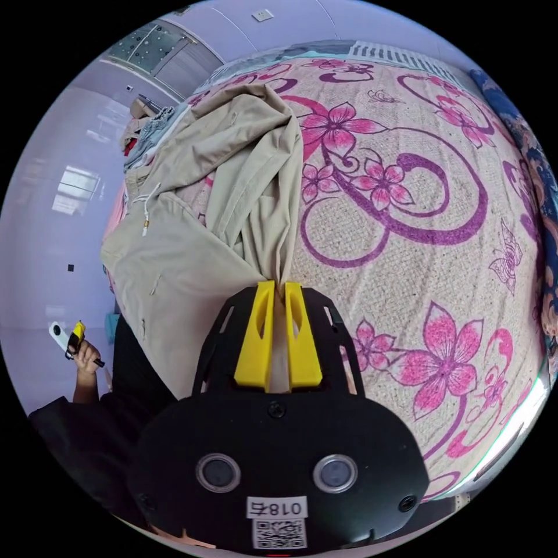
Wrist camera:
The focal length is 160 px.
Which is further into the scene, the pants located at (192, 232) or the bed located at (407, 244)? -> The pants
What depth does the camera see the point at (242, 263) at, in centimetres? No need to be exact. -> 19 cm
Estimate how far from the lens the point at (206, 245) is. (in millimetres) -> 222 mm
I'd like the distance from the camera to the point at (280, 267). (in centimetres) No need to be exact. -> 17 cm
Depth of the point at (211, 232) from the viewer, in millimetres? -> 219 mm
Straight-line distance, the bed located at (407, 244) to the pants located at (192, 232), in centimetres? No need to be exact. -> 30 cm
